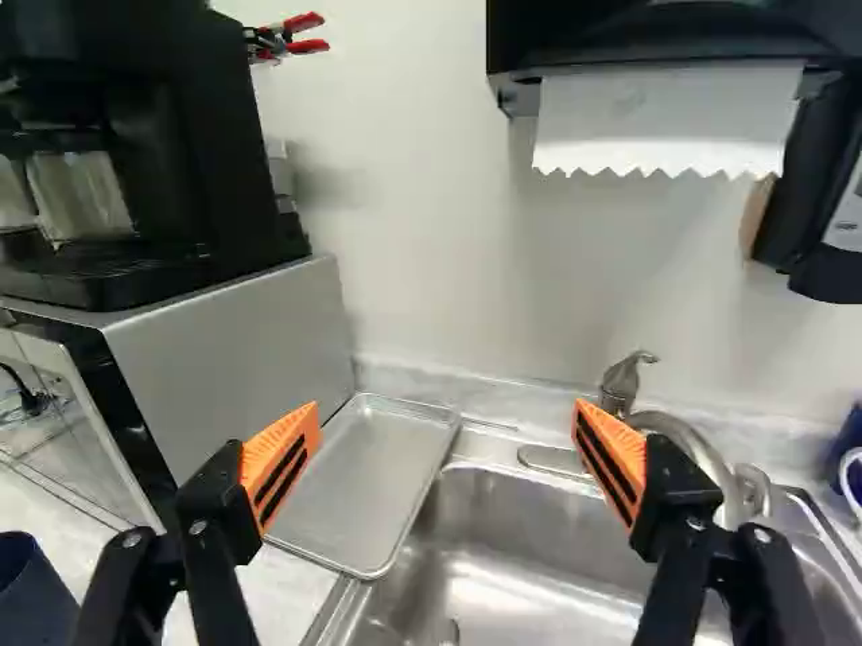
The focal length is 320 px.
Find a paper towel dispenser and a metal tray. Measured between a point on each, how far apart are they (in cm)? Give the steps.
Paper towel dispenser: pixel (660, 34), depth ~ 23.9 cm
Metal tray: pixel (361, 487), depth ~ 48.9 cm
Offset across the image ~ 54.9 cm
Depth offset = 48.9 - 23.9 = 25.0 cm
Distance = sqrt(offset across the image**2 + depth offset**2) = sqrt(54.9**2 + 25.0**2) = 60.3 cm
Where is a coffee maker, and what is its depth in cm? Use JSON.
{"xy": [134, 148], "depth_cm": 33.3}
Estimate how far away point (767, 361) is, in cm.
47.9
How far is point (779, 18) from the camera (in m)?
0.220
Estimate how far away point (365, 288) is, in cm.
63.7
